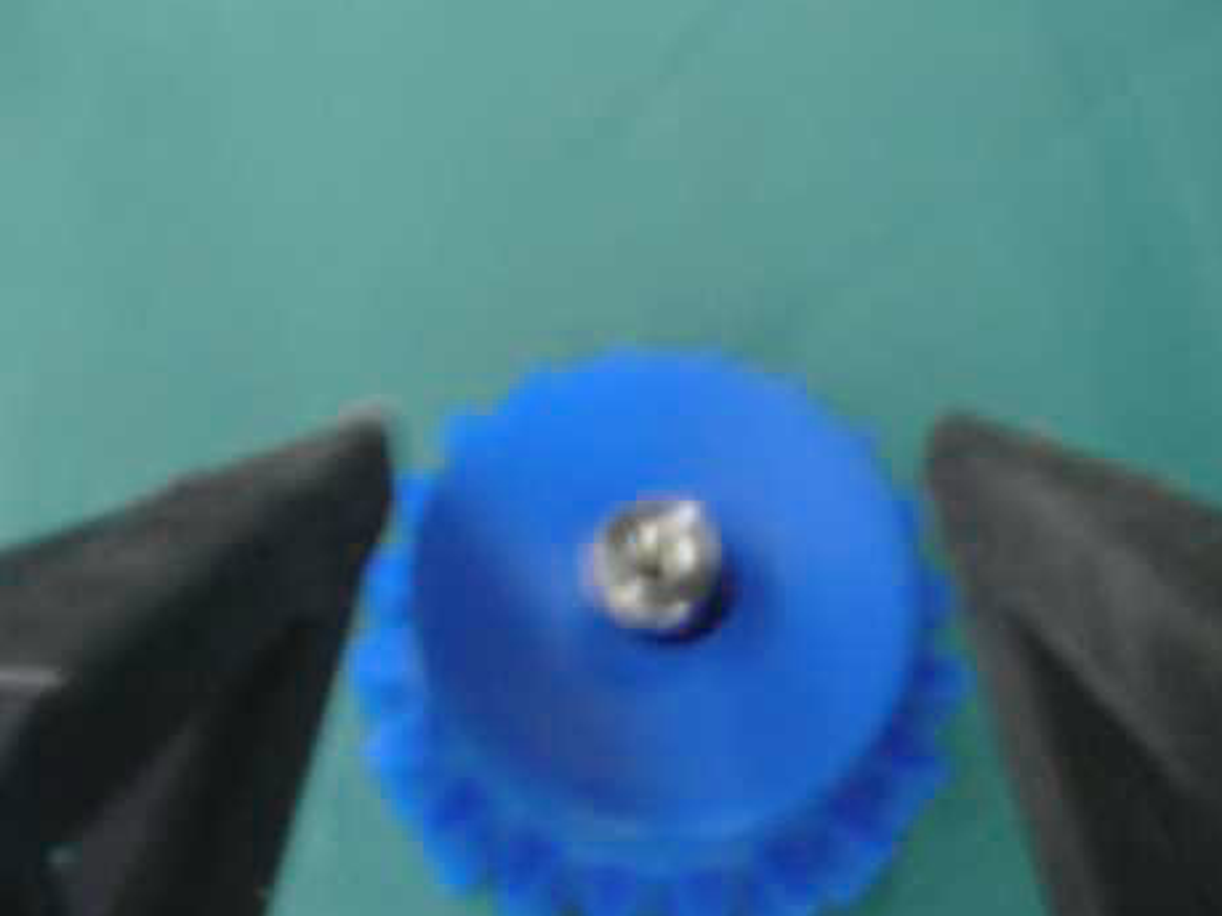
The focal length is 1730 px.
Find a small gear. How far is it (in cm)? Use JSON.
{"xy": [658, 643], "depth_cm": 16.4}
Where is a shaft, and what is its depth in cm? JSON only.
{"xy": [656, 563], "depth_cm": 16.1}
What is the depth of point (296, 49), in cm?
24.1
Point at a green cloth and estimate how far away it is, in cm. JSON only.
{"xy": [680, 1], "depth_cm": 24.8}
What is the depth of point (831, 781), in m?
0.160
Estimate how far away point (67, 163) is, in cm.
23.1
